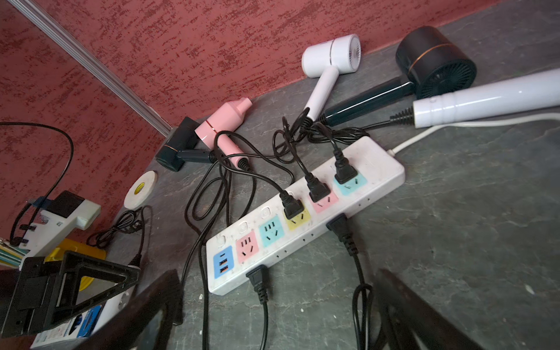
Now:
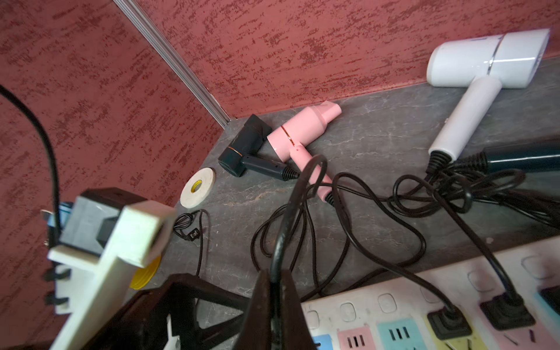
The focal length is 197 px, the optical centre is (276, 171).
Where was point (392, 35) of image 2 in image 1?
[277, 44]
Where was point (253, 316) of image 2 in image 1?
on the gripper
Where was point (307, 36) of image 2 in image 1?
[219, 48]
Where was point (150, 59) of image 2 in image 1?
[80, 77]
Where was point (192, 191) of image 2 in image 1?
[135, 193]
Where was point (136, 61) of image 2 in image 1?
[65, 79]
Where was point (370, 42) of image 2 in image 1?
[265, 50]
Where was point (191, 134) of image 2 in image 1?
[132, 145]
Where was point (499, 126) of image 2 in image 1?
[341, 97]
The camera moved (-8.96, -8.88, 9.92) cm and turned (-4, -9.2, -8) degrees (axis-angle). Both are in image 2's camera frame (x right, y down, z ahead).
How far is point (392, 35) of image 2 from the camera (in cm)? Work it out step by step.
In image 1: (277, 44)
Lens distortion: small, but non-square pixels can throw off triangulation
Depth by eye: about 36.3 cm
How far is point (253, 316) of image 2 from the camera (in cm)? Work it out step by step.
In image 1: it moves with the camera, so can't triangulate
Depth by eye: about 6.7 cm
